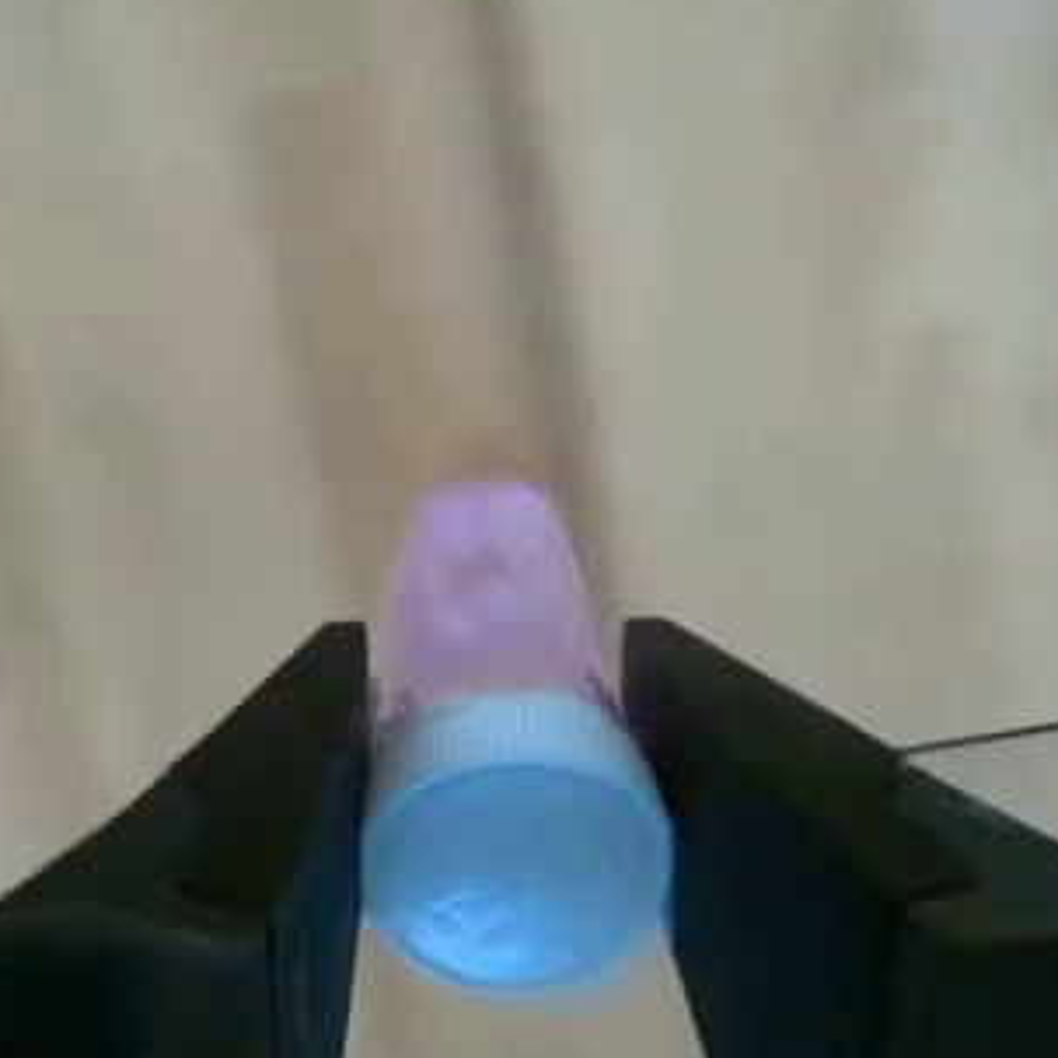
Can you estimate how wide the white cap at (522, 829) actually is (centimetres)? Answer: 2.3 cm.
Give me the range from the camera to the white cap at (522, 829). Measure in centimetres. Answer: 8.4 cm.
